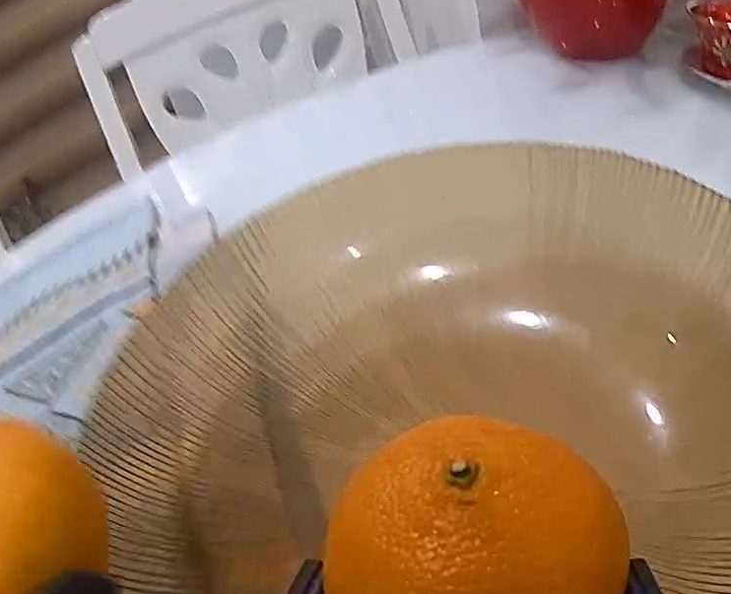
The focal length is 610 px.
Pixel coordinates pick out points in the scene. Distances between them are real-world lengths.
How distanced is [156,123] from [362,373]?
0.517 meters

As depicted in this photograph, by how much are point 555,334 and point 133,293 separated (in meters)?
0.261

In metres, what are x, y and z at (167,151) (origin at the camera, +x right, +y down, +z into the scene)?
(-0.232, -0.176, 0.674)

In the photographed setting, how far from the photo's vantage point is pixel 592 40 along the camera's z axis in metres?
0.513

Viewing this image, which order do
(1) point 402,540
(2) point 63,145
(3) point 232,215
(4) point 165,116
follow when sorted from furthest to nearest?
(2) point 63,145 → (4) point 165,116 → (3) point 232,215 → (1) point 402,540

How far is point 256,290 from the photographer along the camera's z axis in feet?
0.918

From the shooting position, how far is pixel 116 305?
0.368 metres

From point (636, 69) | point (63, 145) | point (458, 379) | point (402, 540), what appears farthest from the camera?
point (63, 145)

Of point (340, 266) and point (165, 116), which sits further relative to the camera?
point (165, 116)

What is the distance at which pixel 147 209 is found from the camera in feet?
1.650

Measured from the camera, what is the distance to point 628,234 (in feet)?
0.807

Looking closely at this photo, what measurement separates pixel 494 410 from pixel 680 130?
0.301 meters

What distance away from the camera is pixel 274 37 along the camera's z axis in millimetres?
672

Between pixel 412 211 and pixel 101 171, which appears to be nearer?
pixel 412 211

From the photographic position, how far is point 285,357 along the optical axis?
0.280 metres

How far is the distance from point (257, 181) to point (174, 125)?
253mm

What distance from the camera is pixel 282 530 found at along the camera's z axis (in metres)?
0.224

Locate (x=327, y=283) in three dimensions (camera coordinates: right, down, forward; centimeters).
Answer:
(-1.8, -0.7, 28.9)

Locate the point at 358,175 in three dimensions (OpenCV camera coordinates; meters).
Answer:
(-0.005, -0.058, 0.289)

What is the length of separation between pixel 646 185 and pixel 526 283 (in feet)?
0.233

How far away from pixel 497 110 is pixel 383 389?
309 millimetres

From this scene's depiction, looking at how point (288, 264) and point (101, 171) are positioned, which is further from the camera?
point (101, 171)

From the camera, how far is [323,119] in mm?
554
